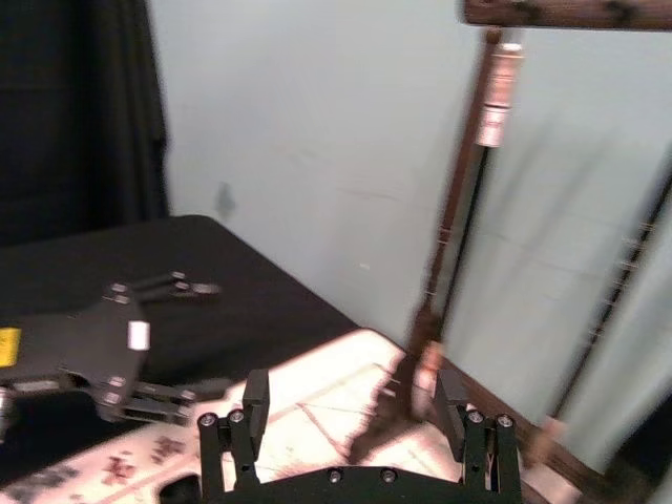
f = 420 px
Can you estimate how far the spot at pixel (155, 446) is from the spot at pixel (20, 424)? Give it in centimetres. My estimate is 11.5 centimetres.
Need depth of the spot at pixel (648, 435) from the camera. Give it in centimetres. I'd say 18.2 centimetres.
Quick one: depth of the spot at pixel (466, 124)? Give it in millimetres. The camera is 240 millimetres from the spot at pixel (466, 124).
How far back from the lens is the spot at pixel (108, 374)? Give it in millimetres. It's roughly 241 millimetres from the lens.
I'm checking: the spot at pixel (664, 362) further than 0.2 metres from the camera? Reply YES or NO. YES
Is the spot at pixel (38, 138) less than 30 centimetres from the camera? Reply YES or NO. NO
